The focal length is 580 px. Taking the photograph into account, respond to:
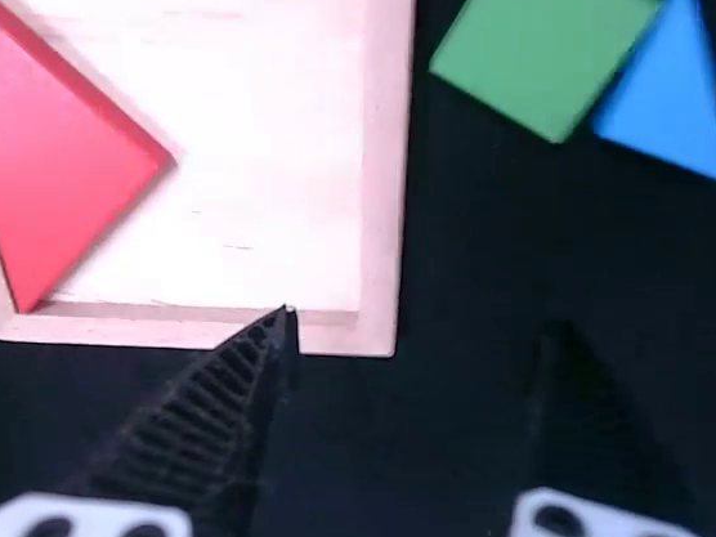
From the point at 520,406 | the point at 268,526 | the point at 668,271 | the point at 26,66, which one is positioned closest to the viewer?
the point at 26,66

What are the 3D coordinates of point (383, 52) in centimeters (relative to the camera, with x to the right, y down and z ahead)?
(0.6, -5.0, 13.5)

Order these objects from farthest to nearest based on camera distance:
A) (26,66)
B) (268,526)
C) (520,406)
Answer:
1. (268,526)
2. (520,406)
3. (26,66)

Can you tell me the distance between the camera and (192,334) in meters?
0.176

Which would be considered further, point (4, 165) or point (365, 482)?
point (365, 482)

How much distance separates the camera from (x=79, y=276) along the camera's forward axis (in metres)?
0.171

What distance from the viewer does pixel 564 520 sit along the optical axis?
77 millimetres

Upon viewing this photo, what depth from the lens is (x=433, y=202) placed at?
15.6 centimetres

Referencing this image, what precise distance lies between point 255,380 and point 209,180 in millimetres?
68

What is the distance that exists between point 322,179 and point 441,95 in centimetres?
3.7

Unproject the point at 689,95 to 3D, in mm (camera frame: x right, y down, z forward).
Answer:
(75, -39, 135)

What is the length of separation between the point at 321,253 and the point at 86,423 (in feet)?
0.354

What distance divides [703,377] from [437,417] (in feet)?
0.272

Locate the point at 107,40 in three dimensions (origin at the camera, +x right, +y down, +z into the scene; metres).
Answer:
(-0.059, -0.054, 0.136)

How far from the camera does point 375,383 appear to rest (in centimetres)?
18.9

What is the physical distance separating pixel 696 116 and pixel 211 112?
115 millimetres

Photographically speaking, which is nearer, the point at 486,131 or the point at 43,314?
the point at 486,131

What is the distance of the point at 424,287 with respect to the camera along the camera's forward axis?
0.170 meters

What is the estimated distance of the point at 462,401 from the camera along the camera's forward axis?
7.59 inches

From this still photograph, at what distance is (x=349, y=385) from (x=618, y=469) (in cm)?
11.1

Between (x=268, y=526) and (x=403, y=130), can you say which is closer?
(x=403, y=130)

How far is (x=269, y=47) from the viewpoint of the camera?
0.136 m

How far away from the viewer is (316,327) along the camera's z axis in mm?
177
